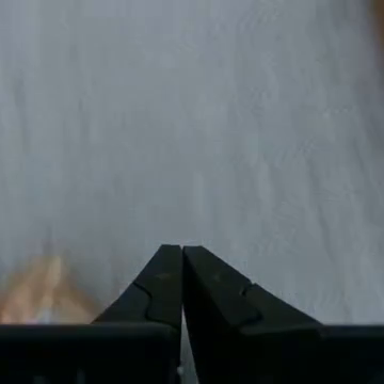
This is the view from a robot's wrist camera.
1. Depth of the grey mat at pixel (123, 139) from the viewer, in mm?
It's roughly 123 mm from the lens.
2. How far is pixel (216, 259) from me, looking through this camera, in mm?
About 91 mm.
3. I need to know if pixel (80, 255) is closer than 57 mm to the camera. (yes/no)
no
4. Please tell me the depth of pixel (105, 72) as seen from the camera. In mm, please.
Its depth is about 124 mm.
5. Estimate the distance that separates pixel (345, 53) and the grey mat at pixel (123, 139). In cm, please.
Roughly 9.9 cm.
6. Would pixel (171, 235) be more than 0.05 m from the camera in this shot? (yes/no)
yes
